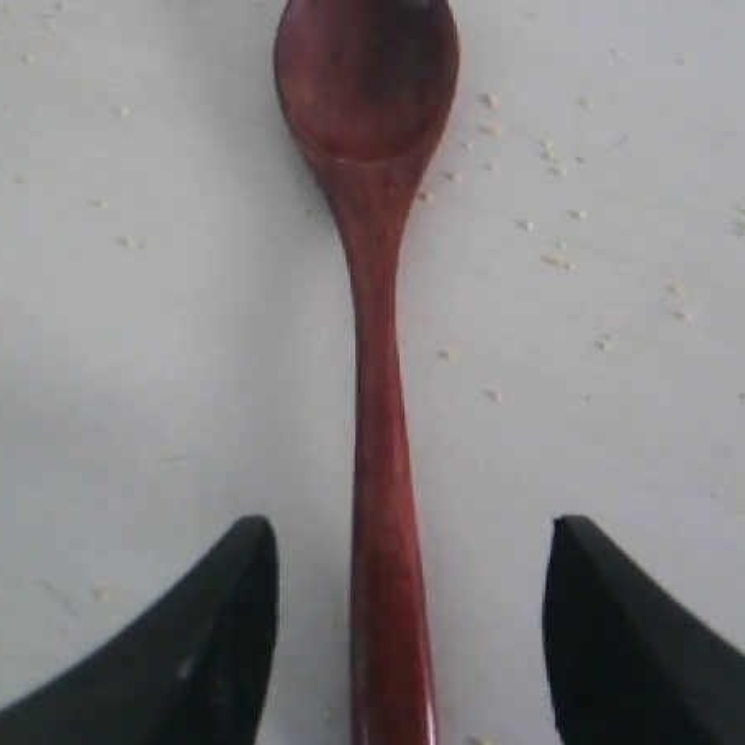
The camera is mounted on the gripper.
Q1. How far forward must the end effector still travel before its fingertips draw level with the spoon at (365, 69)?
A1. 9.1 cm

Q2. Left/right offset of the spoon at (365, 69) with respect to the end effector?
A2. left: 1.0 cm

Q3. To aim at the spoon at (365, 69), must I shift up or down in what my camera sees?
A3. up

